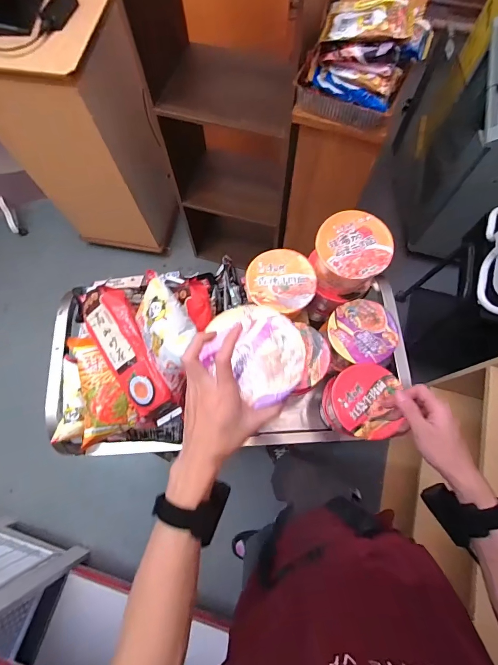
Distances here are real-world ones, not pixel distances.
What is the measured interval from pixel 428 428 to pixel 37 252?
1905mm

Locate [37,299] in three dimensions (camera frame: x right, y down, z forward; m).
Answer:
(-1.120, -0.174, 1.808)

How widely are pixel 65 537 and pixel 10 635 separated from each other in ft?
0.908

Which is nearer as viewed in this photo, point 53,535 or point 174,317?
point 174,317

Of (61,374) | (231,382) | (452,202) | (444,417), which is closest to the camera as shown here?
(231,382)

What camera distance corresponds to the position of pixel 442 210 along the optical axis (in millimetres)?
1267

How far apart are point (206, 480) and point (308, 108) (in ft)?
2.592

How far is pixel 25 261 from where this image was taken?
5.603ft

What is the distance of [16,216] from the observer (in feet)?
5.297

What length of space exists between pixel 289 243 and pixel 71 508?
1223 mm

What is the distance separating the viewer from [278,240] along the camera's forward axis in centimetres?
127.0

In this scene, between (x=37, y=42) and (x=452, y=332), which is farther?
(x=452, y=332)

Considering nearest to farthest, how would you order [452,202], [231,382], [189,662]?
[231,382] → [189,662] → [452,202]

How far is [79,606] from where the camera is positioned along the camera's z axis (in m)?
1.112

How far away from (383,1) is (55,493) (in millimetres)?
1650

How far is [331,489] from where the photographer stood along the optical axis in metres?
1.112

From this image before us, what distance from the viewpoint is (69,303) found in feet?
2.481

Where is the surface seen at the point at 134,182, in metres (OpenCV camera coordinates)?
(-0.402, -0.526, 1.196)

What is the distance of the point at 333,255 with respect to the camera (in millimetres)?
592

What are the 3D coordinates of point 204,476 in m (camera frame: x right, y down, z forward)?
(-0.047, 0.153, 0.362)

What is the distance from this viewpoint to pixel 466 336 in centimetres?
112.1

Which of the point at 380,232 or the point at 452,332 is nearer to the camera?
the point at 380,232

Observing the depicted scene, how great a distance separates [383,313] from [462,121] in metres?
1.166
